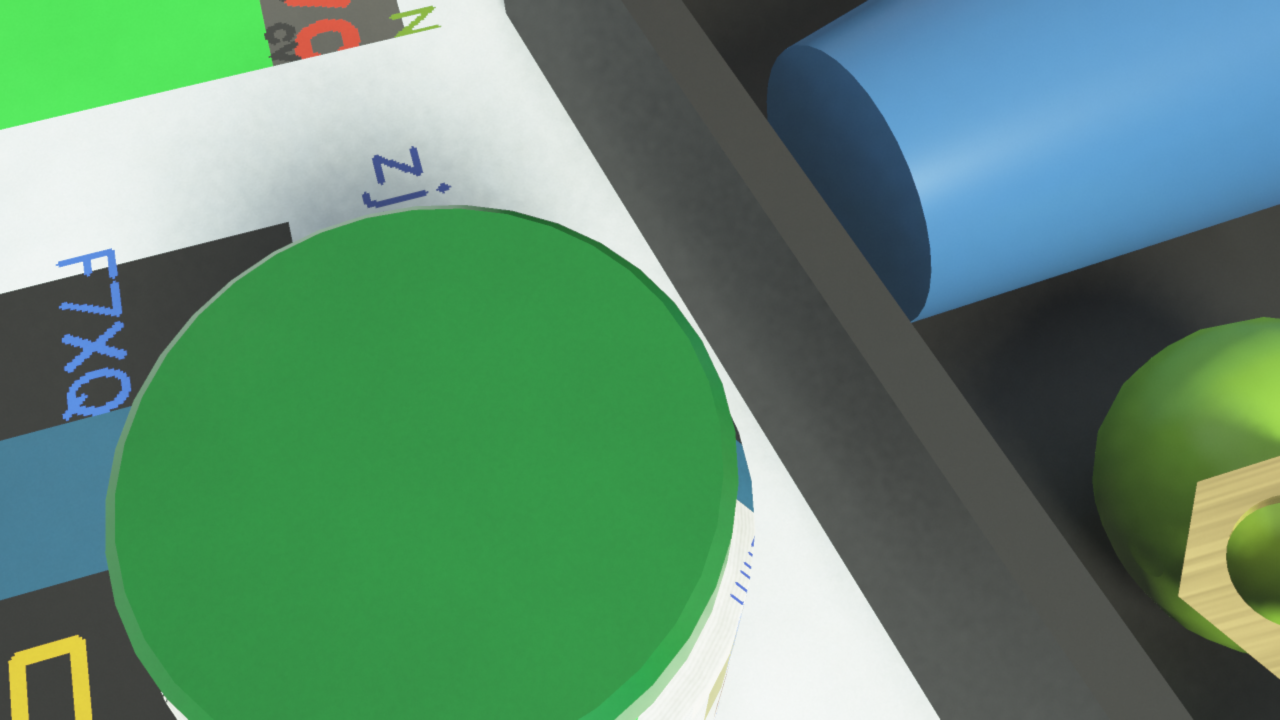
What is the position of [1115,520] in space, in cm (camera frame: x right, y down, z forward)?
(9.3, 3.1, 22.9)

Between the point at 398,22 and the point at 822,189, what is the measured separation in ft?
0.473

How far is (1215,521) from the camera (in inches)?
7.37

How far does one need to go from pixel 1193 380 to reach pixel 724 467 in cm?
11.4

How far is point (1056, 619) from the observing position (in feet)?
0.582

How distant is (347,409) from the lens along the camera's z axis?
150 mm

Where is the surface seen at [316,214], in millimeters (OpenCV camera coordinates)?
(-83, -37, 303)

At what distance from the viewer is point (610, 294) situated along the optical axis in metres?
0.157

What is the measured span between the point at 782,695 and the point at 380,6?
0.717 feet

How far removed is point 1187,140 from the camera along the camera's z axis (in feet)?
0.742

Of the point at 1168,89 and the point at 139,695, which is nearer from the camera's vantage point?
the point at 1168,89

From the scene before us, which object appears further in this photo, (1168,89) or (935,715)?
(935,715)

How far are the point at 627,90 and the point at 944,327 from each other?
0.311ft

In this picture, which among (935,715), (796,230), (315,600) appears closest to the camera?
(315,600)

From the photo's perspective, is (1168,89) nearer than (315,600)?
No

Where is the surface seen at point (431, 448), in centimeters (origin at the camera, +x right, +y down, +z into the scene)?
(-2.6, 1.1, 14.7)

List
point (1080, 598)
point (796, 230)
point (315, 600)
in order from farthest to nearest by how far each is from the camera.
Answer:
point (796, 230) > point (1080, 598) > point (315, 600)

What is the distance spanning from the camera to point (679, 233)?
267 millimetres

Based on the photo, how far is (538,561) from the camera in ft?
0.461

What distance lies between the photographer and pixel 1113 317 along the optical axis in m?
0.283

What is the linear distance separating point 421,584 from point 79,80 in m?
0.247

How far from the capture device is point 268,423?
5.88 inches

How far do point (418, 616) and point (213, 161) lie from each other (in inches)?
8.28
